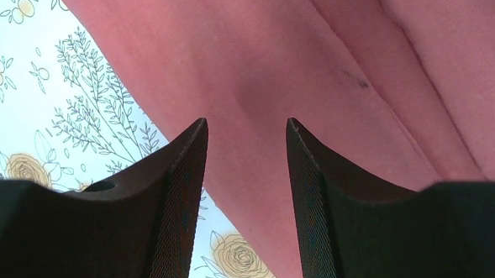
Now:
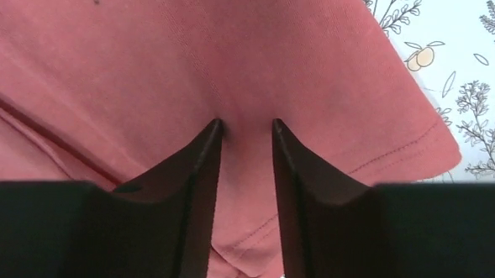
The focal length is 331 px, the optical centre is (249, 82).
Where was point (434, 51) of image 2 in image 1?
out of view
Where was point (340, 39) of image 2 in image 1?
out of view
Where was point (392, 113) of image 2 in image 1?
out of view
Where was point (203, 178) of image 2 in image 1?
on the gripper
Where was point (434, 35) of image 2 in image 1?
out of view
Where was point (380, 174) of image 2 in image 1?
out of view
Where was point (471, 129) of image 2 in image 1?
out of view
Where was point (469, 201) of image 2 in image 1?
on the gripper
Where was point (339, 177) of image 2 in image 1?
on the gripper
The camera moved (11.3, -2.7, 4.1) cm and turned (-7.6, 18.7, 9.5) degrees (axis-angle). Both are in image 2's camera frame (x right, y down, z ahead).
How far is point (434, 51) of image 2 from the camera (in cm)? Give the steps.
Match in image 1: out of view, so can't triangulate
Depth by eye ≈ 15.2 cm
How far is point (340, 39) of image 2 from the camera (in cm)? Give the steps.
Match in image 1: out of view, so can't triangulate
Depth by eye ≈ 14.0 cm
